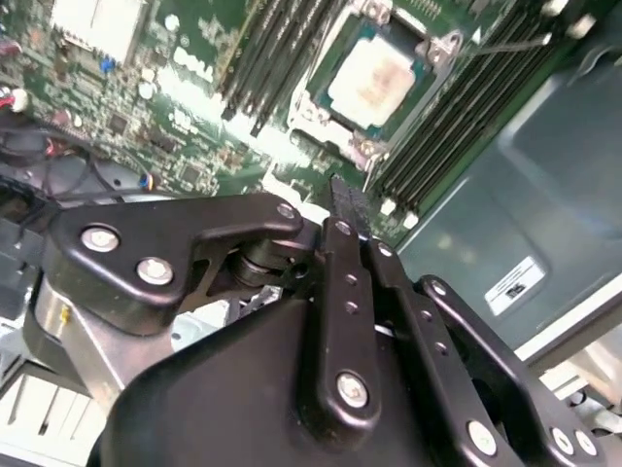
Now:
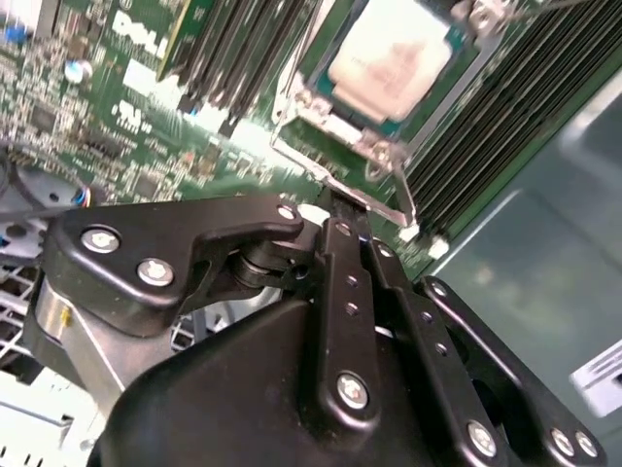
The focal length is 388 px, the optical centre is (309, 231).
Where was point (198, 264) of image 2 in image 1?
on the gripper
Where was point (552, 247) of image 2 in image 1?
[485, 216]
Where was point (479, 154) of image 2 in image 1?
[440, 150]
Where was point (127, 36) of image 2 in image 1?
[184, 65]
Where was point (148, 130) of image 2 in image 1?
[195, 132]
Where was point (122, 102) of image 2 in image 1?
[177, 111]
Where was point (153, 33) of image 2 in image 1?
[202, 63]
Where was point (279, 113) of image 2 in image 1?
[292, 120]
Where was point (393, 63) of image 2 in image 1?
[373, 86]
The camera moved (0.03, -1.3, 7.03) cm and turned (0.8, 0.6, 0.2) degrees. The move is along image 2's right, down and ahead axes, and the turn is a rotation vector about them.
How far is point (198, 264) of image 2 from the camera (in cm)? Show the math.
Same point in image 1: it moves with the camera, so can't triangulate
Depth ≈ 9.5 cm
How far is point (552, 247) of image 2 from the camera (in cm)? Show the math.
Same point in image 1: (485, 216)
Lens distortion: small
Corrected for the turn = (485, 216) rotated by (-0.8, -0.6, -0.2) degrees = (480, 221)
Parallax in x = 480 - 552 = -72 px
Pixels from centre = 480 - 309 = 171 px
Depth = (focal length * move right - pixels from centre * move ahead) / parallax = (388 * 0.03 - 171 * 7.03) / (-72) = (11.64 - 1202.13) / (-72) = -1190.49 / (-72) = 16.5 cm
